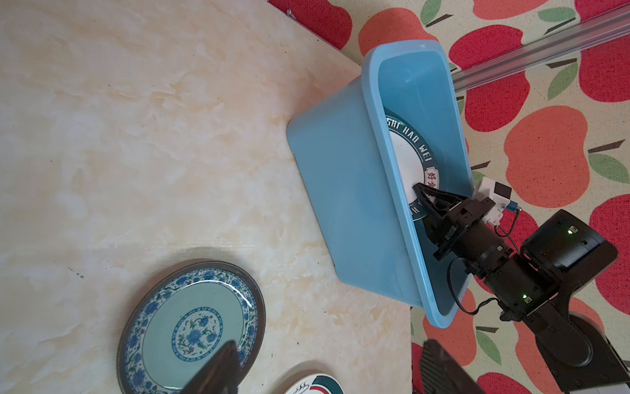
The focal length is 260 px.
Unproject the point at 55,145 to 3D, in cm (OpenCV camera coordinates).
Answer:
(-22.6, -4.2, 24.4)

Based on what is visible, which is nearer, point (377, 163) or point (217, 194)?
point (377, 163)

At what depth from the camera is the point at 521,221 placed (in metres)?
0.512

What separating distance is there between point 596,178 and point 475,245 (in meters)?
0.322

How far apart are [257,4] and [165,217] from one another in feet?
1.018

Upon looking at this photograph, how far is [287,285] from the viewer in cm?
39.0

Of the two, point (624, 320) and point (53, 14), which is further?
point (624, 320)

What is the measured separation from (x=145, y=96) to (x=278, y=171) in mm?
174

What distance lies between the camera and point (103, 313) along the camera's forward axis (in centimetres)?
25.5

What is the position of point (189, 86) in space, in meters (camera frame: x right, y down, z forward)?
(-0.147, -0.122, 0.322)

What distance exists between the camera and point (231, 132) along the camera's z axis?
35.2cm

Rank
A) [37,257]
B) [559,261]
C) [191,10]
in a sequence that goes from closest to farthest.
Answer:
[37,257] < [559,261] < [191,10]

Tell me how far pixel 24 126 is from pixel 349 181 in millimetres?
306

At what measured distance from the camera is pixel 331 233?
41.4 cm

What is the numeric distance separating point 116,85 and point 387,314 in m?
0.564

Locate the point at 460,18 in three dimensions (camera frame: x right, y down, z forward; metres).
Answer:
(0.265, -0.303, 0.461)

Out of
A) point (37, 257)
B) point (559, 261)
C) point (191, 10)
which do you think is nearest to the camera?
point (37, 257)

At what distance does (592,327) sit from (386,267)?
0.713 feet

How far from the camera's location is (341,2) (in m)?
0.437

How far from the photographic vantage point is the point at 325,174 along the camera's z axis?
14.46 inches

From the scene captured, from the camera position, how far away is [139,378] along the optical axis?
0.261 metres

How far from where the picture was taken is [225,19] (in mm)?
360

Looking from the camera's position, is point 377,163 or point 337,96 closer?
point 377,163
